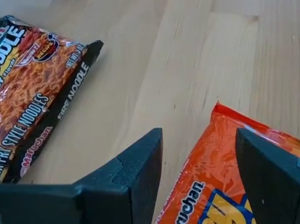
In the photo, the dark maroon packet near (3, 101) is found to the left of the gripper.
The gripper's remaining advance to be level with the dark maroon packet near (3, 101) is 7.6 centimetres.
